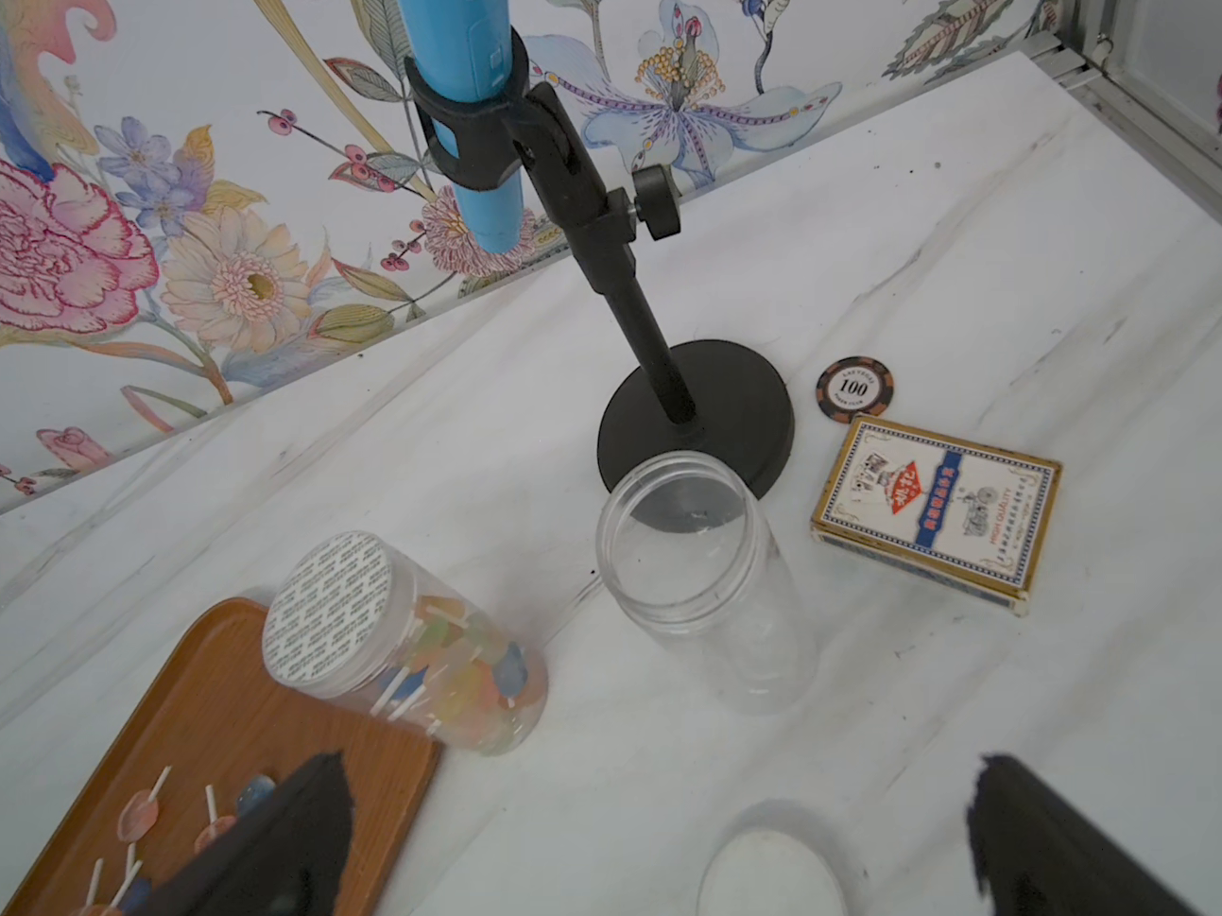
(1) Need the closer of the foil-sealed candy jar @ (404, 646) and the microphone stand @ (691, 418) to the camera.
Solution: the foil-sealed candy jar
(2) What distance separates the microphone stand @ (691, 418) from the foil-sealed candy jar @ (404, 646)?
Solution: 17.5 centimetres
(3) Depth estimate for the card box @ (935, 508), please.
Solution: 27.1 centimetres
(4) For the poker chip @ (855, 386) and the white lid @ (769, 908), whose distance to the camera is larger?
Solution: the poker chip
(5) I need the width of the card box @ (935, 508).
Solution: 6.0 centimetres
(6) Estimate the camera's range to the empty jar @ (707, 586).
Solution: 18.3 centimetres
